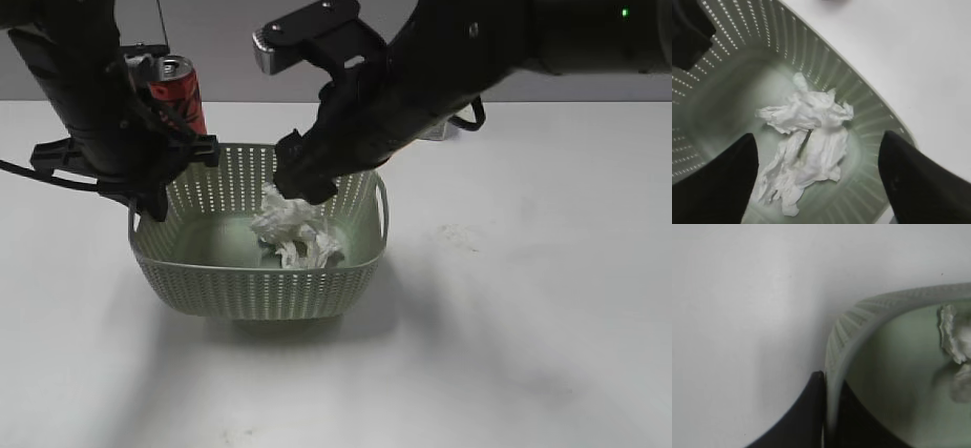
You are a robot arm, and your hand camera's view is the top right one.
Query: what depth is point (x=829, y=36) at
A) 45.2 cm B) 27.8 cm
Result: B) 27.8 cm
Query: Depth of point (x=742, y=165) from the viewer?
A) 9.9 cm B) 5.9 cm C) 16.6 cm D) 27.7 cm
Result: A) 9.9 cm
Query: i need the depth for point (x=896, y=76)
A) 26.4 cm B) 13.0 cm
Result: A) 26.4 cm
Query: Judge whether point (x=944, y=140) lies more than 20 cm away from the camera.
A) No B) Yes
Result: B) Yes
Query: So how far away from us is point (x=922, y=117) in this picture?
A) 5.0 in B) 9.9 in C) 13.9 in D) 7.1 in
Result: B) 9.9 in
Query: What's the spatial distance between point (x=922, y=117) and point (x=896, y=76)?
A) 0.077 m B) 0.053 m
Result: B) 0.053 m
